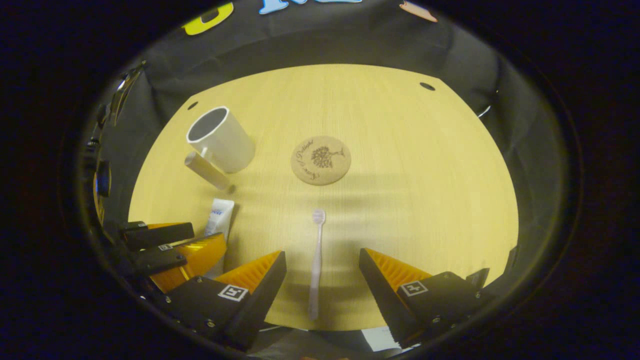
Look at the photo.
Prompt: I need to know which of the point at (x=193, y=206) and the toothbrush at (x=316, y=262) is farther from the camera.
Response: point at (x=193, y=206)

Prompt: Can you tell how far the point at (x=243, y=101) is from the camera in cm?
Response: 34.9

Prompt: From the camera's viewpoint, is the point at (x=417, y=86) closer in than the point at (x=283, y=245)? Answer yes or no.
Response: No.

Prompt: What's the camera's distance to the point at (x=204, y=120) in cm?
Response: 17.7

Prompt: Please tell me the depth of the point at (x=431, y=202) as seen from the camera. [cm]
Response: 19.5

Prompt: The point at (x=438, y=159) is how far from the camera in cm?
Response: 22.4

